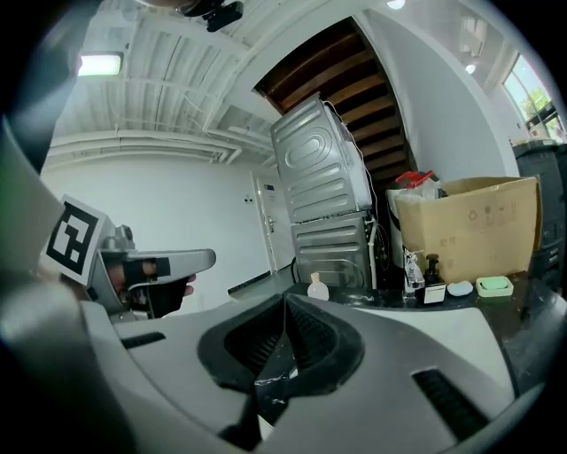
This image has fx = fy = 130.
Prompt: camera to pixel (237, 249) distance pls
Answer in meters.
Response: 2.158 m

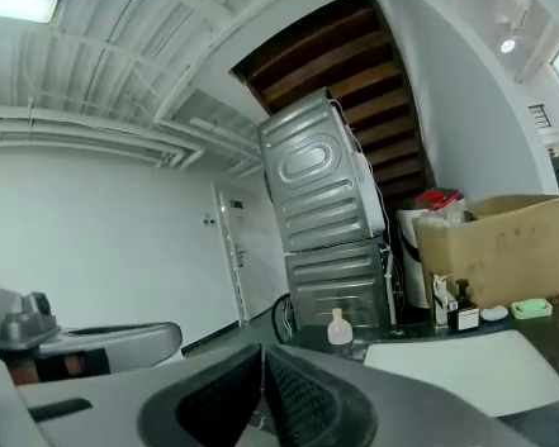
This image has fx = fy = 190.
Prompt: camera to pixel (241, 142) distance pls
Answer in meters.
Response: 2.315 m

